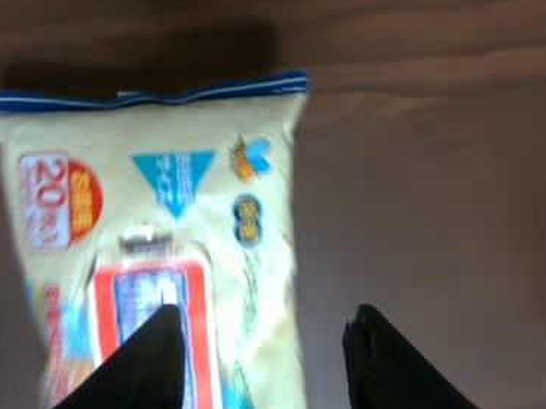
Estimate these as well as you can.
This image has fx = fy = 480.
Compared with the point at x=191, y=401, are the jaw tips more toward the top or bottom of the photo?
The jaw tips are nearer the top of the photo than the point at x=191, y=401.

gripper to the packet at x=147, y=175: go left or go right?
Left, no doubt.

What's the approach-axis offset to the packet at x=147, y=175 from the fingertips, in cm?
8.7 cm forward.

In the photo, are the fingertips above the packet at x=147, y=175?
No.

